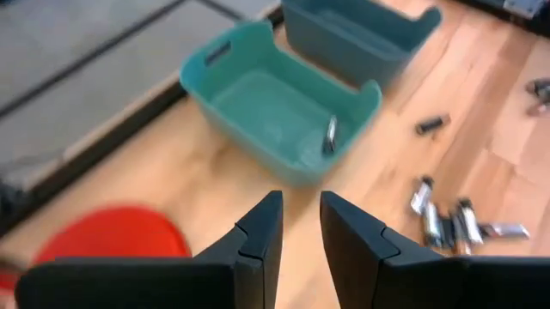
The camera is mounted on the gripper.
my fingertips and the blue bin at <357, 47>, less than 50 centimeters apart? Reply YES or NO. YES
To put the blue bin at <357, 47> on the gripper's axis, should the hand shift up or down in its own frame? up
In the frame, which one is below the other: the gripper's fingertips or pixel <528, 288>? pixel <528, 288>
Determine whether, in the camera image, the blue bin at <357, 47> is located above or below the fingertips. above
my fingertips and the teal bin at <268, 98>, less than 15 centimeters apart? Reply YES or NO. NO
